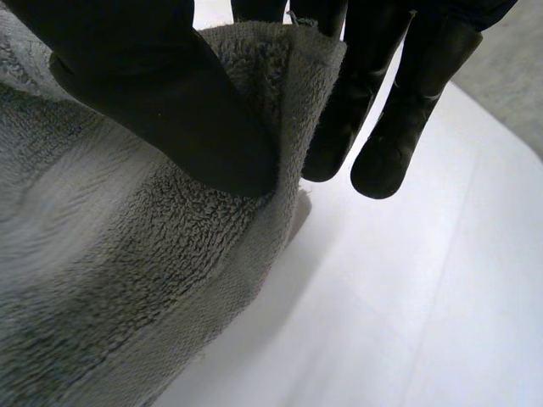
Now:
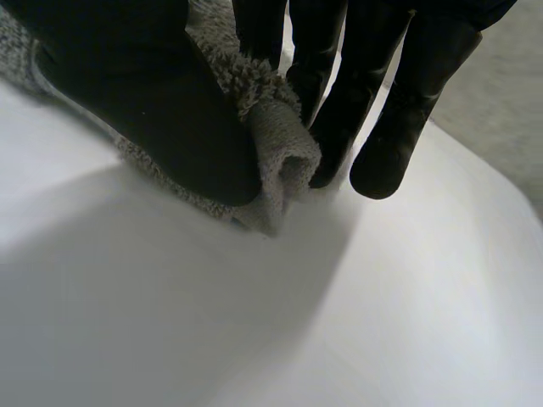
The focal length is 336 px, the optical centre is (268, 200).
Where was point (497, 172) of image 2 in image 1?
[525, 146]
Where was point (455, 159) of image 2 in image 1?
[476, 140]
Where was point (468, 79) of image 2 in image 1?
[509, 58]
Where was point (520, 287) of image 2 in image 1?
[482, 249]
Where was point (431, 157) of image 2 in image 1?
[448, 142]
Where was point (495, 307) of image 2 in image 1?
[450, 261]
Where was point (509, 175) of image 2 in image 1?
[537, 148]
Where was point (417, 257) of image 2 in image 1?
[400, 228]
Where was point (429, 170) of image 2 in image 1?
[439, 157]
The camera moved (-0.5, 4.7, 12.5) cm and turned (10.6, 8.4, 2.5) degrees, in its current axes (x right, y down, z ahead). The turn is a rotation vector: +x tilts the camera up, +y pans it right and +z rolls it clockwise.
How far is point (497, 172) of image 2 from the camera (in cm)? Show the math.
Match in image 1: (525, 146)
Lens distortion: small
Without the rotation = (525, 146) rotated by (-10.6, -8.4, -2.5) degrees = (450, 202)
Disparity in x = 450 - 497 = -47 px
Pixels from centre = 450 - 268 = 182 px
Depth = (focal length * move right - pixels from centre * move ahead) / disparity = (336 * (-0.5) - 182 * 12.5) / (-47) = (-168 - 2275) / (-47) = -2443 / (-47) = 52.0 cm
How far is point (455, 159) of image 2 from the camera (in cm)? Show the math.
Match in image 1: (476, 140)
Lens distortion: small
Without the rotation = (476, 140) rotated by (-10.6, -8.4, -2.5) degrees = (409, 198)
Disparity in x = 409 - 455 = -46 px
Pixels from centre = 409 - 268 = 141 px
Depth = (focal length * move right - pixels from centre * move ahead) / disparity = (336 * (-0.5) - 141 * 12.5) / (-46) = (-168 - 1762.5) / (-46) = -1930.5 / (-46) = 42.0 cm
